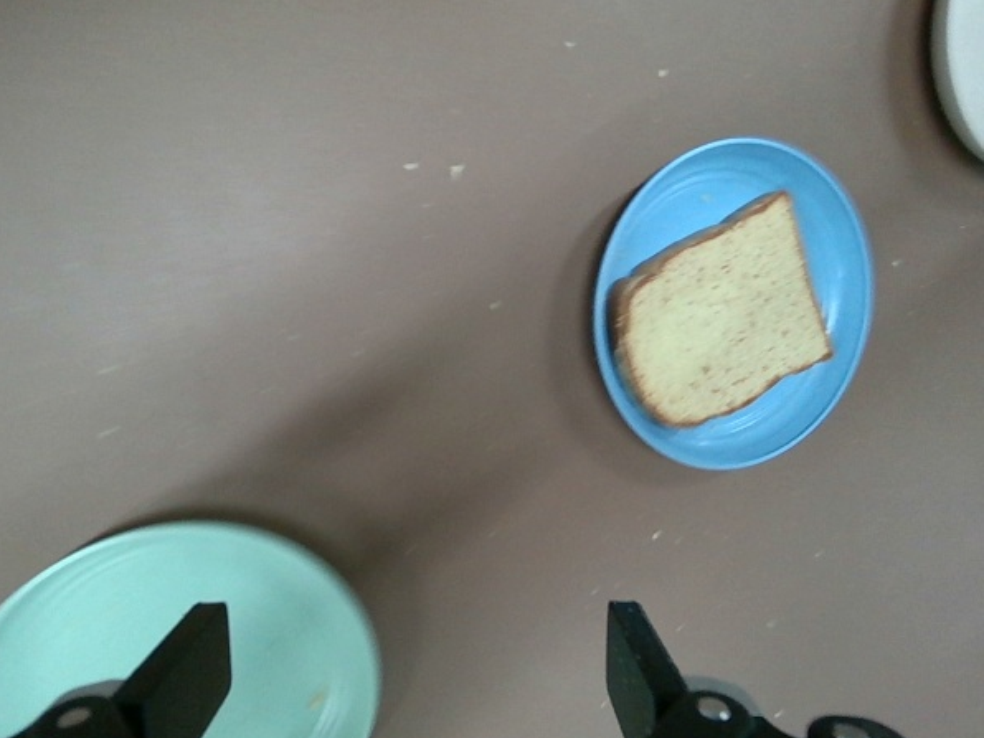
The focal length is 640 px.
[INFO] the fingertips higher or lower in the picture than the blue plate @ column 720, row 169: lower
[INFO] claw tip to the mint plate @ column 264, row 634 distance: 220 millimetres
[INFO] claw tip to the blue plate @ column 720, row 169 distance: 337 millimetres
